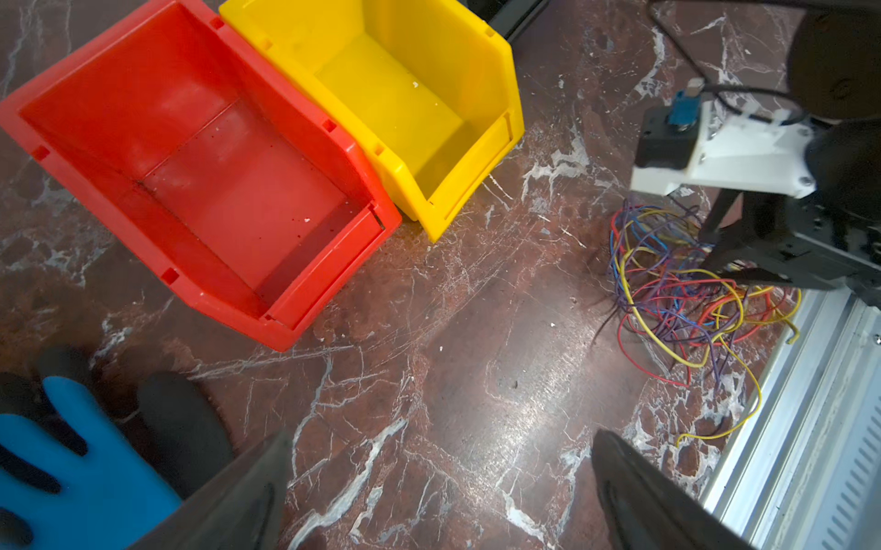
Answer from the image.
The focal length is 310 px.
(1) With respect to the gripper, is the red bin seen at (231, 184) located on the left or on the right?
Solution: Left for the red bin seen at (231, 184).
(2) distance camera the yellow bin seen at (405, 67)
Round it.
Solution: About 11 inches from the camera.
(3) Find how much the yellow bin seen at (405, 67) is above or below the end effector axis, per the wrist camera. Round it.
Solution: It's 5 inches up.
